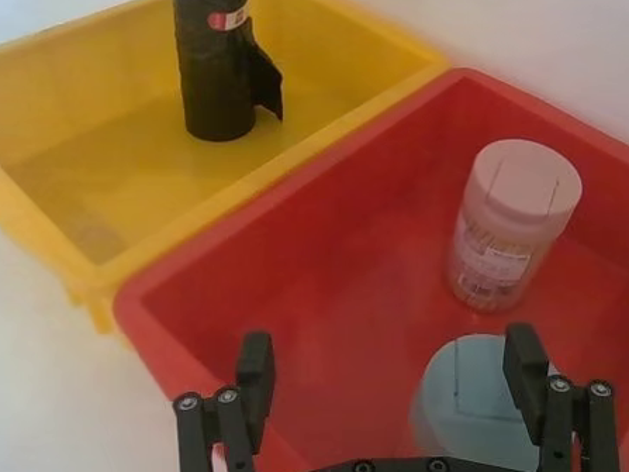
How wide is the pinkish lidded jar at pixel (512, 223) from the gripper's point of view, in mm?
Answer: Approx. 45 millimeters
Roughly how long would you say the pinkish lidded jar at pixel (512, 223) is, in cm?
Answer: Approx. 8.9 centimeters
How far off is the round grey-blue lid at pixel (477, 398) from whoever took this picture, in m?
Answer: Approx. 0.174 meters
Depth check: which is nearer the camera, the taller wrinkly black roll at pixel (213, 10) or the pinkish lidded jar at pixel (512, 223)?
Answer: The pinkish lidded jar
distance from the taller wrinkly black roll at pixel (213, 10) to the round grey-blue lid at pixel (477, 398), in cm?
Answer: Approx. 23.7 centimeters
